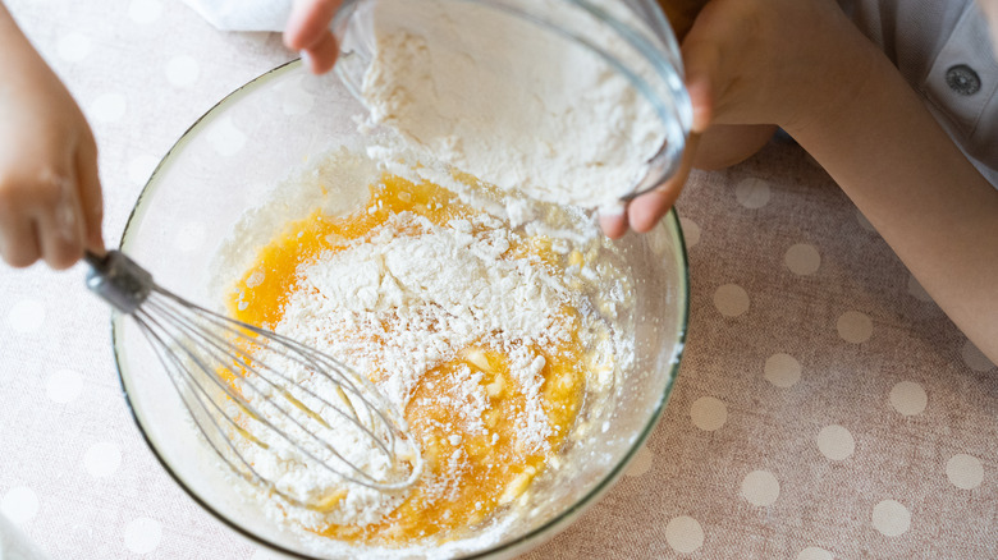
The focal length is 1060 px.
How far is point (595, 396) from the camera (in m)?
0.492
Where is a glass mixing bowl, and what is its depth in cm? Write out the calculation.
Position in the image: (241, 184)
Endpoints: (133, 210), (655, 420)
Span in the image = √((655 − 133)² + (420 − 210)²) = 563 px
Actual span ≈ 25.0 cm
Distance = focal length × actual span / span in the image = 1060 × 25.0 / 563 = 47.1 cm
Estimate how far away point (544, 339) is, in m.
0.501
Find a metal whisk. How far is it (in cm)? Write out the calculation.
Position in the image: (262, 389)
Endpoints: (88, 276), (411, 483)
Span in the image = √((411 − 88)² + (483 − 276)²) = 384 px
Actual span ≈ 17.0 cm
Distance = focal length × actual span / span in the image = 1060 × 17.0 / 384 = 46.9 cm
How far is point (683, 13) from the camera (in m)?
0.507
